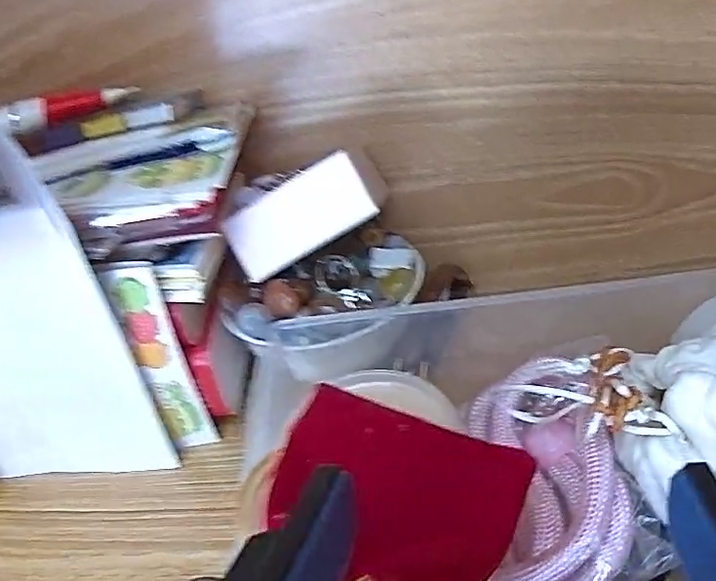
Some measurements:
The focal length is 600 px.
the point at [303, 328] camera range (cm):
26
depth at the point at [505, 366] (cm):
27
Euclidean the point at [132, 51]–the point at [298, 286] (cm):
17
